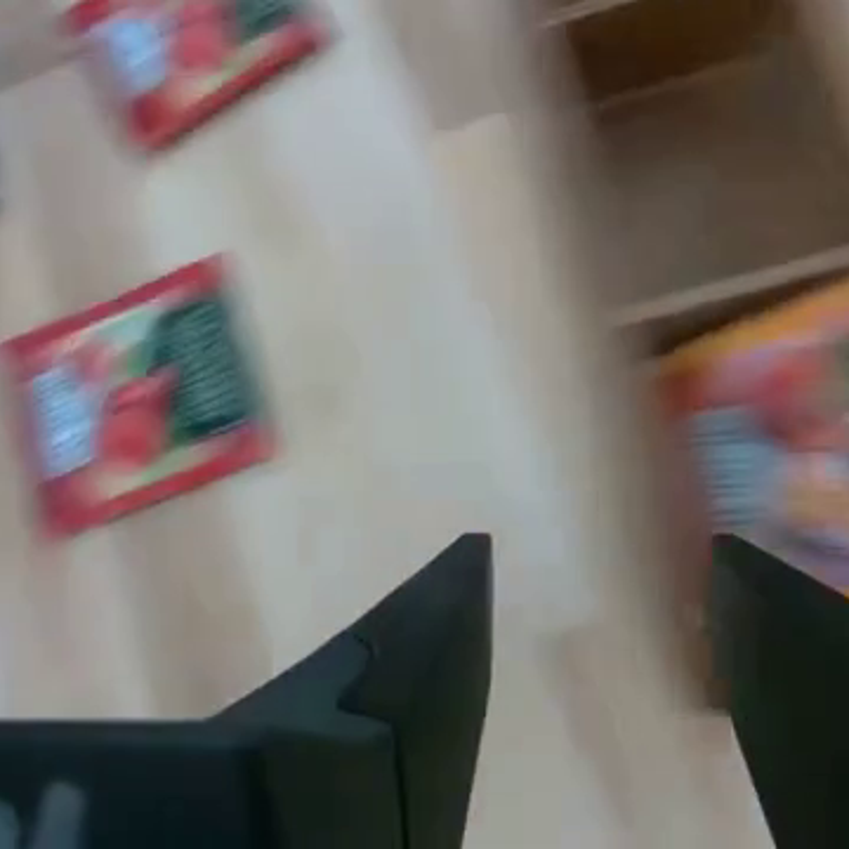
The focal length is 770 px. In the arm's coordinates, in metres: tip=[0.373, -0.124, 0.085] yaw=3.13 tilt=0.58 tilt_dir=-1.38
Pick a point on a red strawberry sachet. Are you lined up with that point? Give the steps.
Red strawberry sachet: pixel (133, 385)
Going straight down, the gripper lands at: (615, 576)
Error right in the image ~ -0.142 m
Error up in the image ~ 0.055 m
Image right, in the arm's axes = (cos(yaw), sin(yaw)) = (cos(3.13), sin(3.13)) = (-1.000, 0.012)
Image up, in the arm's axes = (-sin(yaw), cos(yaw)) = (-0.012, -1.000)
Move = error right * image right + error up * image up = -0.142 * (-1.000, 0.012) + 0.055 * (-0.012, -1.000) = (0.141, -0.057) m
Goal = tip + move = (0.373, -0.124) + (0.141, -0.057) = (0.514, -0.181) m
Distance to move = sqrt(0.141**2 + (-0.057)**2) = 0.152 m
Lined up (within 0.02 m)? 0.152 >= 0.02, so no
